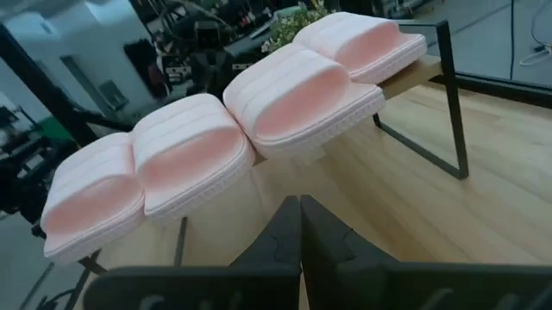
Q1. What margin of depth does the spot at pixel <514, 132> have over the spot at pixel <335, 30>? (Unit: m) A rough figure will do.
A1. 0.06 meters

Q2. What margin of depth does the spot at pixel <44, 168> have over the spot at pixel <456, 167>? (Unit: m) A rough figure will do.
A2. 0.43 meters

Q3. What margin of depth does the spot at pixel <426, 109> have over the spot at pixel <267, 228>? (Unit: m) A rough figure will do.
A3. 0.39 meters

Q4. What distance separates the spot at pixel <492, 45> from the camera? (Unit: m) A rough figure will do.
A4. 2.20 meters

